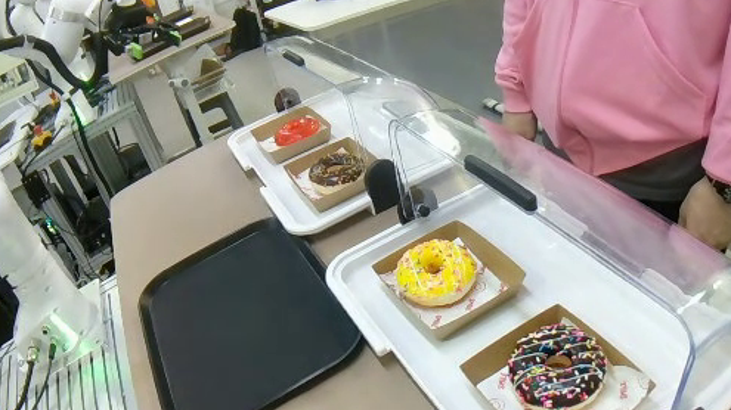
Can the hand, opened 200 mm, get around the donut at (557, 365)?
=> Yes.
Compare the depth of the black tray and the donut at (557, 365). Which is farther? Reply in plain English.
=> Depth comparison of the black tray and the donut at (557, 365): the farther is the black tray.
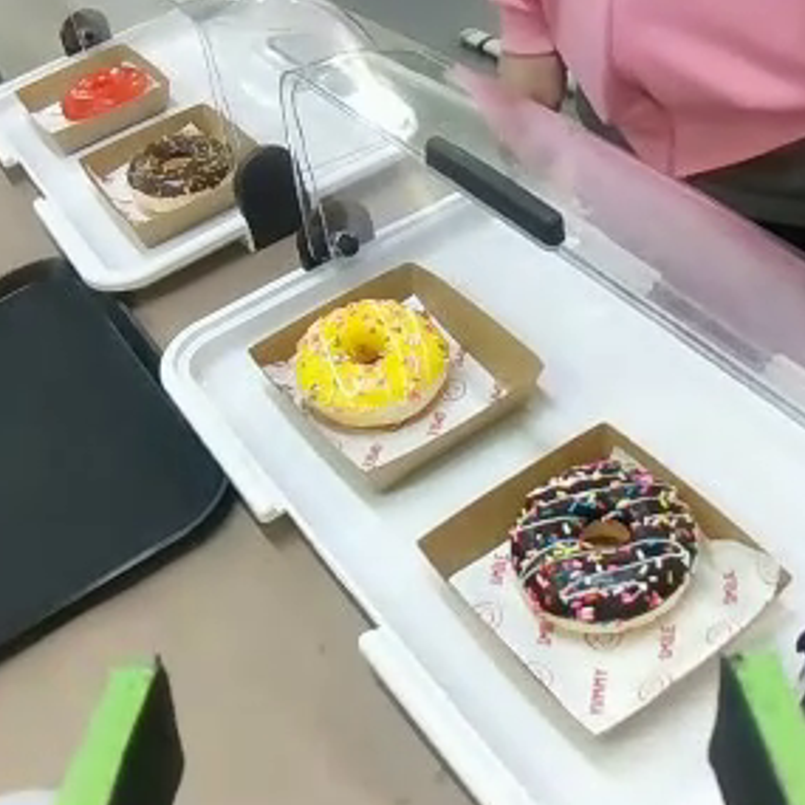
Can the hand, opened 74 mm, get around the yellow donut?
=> No.
